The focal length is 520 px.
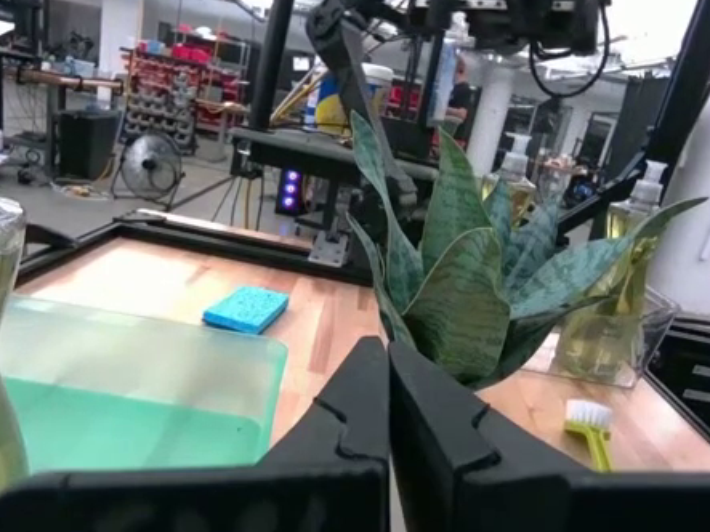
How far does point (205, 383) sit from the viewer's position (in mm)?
368

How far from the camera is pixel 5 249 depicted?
0.166 meters

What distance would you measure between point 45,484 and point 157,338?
0.363 meters

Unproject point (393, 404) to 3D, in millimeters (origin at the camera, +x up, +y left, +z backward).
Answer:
(-23, -6, -86)

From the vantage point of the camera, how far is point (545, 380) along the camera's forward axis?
1.827 ft

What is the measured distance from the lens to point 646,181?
1.870 feet

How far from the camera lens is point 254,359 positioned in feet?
1.231

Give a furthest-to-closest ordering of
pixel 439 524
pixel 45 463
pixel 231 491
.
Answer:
pixel 45 463
pixel 439 524
pixel 231 491

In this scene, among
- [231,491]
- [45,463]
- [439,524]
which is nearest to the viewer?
[231,491]

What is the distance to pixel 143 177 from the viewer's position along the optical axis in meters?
3.166

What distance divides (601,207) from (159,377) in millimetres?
640

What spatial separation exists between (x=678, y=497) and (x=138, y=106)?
4205 millimetres

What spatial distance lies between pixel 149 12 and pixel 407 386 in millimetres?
4701

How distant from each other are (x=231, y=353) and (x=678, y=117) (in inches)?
24.34

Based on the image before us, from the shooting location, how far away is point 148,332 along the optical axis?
0.374 metres

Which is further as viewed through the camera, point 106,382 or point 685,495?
point 106,382

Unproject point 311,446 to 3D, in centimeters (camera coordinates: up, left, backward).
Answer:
(-2.2, 0.5, -6.3)

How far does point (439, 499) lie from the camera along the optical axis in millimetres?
68

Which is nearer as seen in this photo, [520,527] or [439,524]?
[520,527]

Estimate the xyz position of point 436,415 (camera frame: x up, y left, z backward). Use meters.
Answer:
(-0.021, -0.011, -0.072)

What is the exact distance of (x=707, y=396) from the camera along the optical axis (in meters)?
0.803

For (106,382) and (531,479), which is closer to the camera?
(531,479)

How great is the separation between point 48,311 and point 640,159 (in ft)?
2.275
